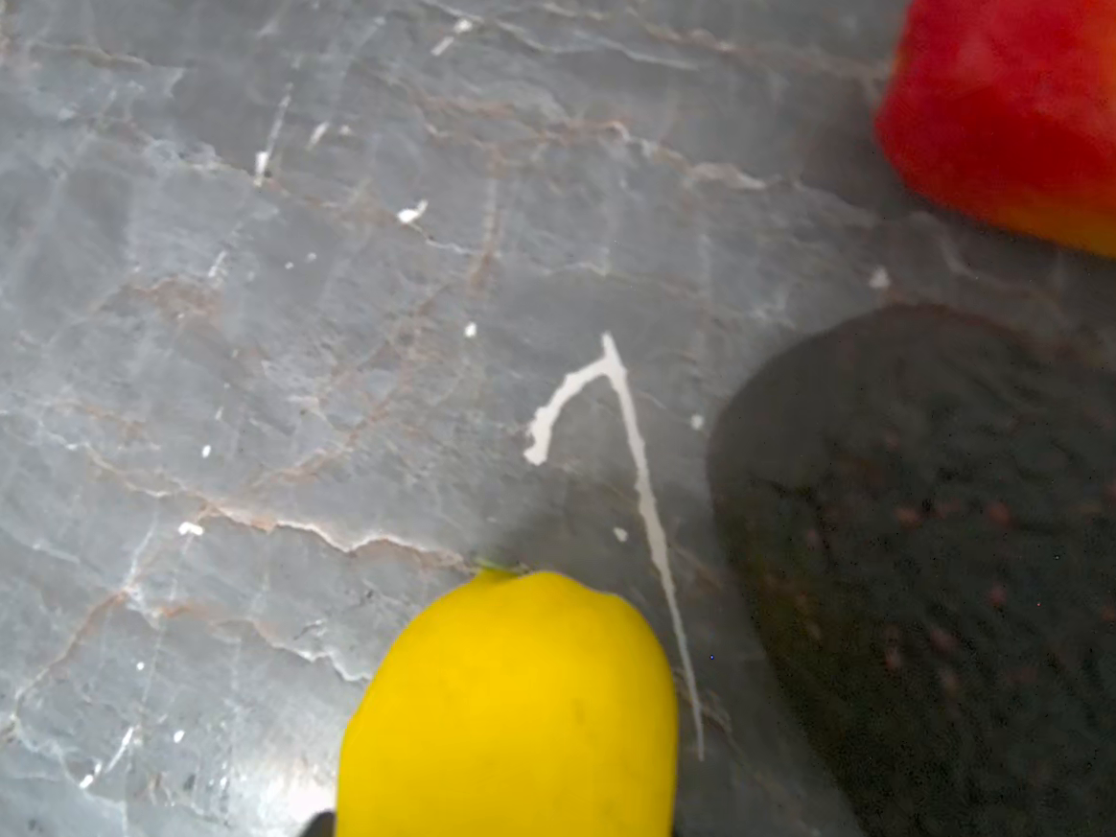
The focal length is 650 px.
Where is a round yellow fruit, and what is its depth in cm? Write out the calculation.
Location: (508, 753)
Opposite edges: (338, 806), (671, 823)
Size in the image = √((671 − 338)² + (823 − 806)²) = 333 px
Physical size ≈ 4.0 cm
Distance = focal length × physical size / size in the image = 650 × 4.0 / 333 = 7.8 cm
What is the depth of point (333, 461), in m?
0.123
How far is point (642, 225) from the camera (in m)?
0.115
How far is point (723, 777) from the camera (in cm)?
10.9
